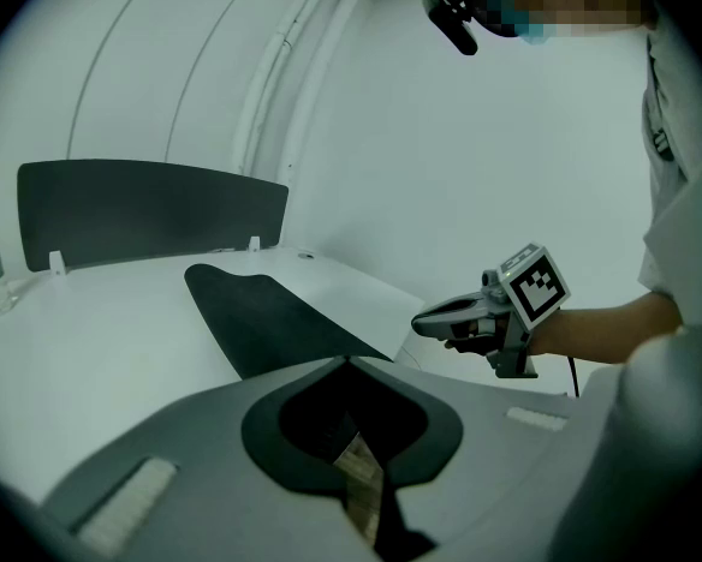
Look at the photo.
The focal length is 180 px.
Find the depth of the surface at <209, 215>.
419 mm.
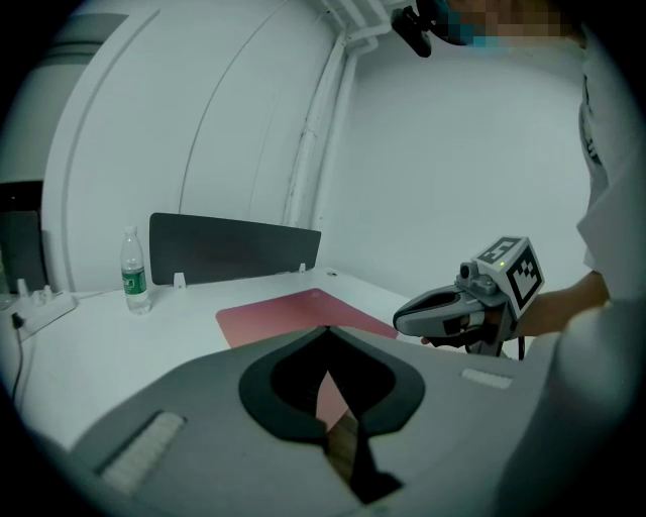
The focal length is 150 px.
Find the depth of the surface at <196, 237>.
417 mm.
